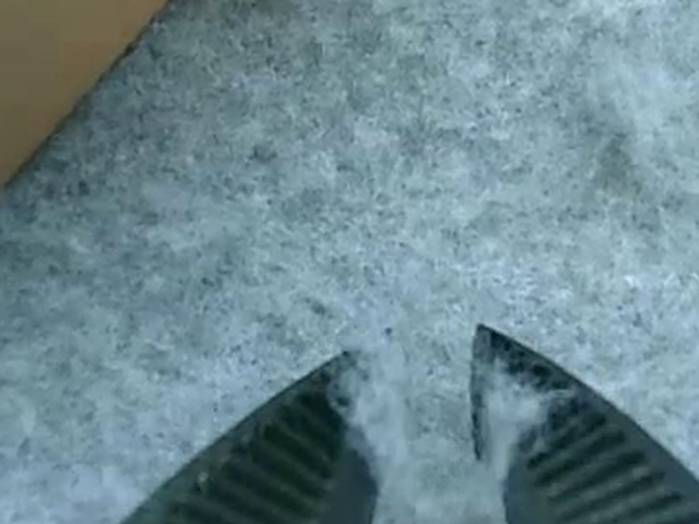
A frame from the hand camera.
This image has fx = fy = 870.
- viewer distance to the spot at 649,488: 9.7 cm
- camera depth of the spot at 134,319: 14.0 cm
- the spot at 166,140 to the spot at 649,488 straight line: 8.7 cm
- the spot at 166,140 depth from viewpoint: 13.9 cm
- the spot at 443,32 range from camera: 13.4 cm
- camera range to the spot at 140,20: 13.5 cm
